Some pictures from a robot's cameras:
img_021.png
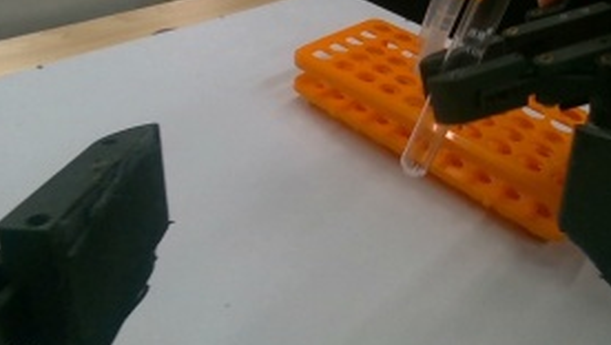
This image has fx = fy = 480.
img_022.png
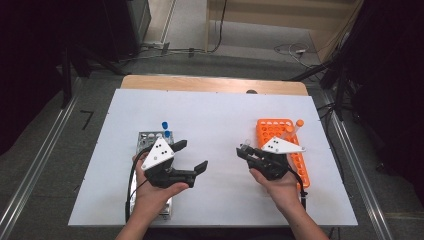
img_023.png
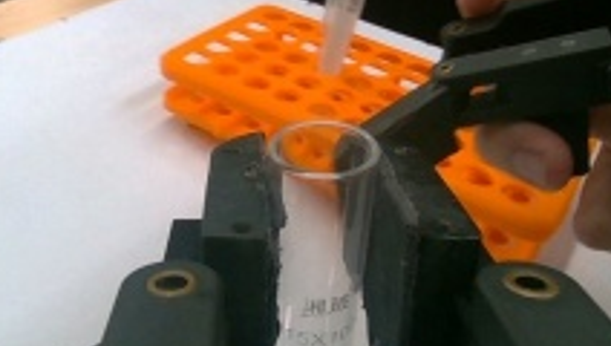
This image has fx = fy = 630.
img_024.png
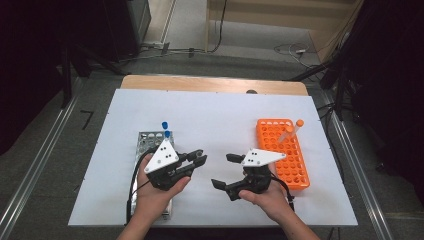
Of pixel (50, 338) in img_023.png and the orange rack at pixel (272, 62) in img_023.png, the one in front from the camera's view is pixel (50, 338) in img_023.png.
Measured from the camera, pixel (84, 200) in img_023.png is 33.6cm away.
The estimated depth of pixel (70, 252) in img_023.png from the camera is 30.4cm.
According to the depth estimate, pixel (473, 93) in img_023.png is 19.1cm from the camera.
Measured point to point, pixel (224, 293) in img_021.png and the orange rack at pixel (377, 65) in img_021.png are 22.1cm apart.
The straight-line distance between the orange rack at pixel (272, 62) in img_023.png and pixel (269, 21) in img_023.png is 6.2cm.
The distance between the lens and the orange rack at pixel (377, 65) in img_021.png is 38.8cm.
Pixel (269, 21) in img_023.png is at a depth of 44.3cm.
